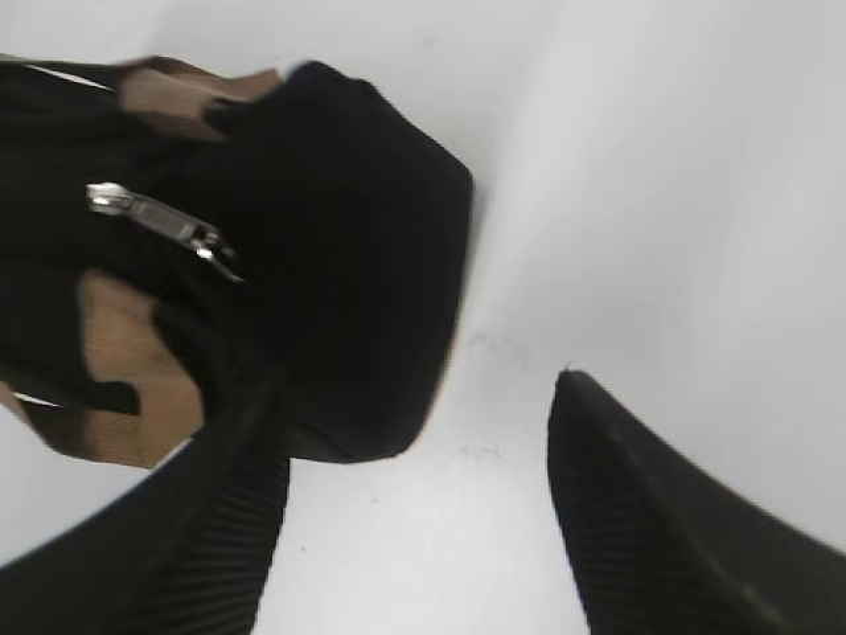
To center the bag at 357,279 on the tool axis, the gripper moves 2.1 centimetres left and 2.5 centimetres down.
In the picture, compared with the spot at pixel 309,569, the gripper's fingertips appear higher.
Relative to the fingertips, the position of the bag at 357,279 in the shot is higher.
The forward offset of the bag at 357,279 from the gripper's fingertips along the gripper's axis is 12.9 centimetres.
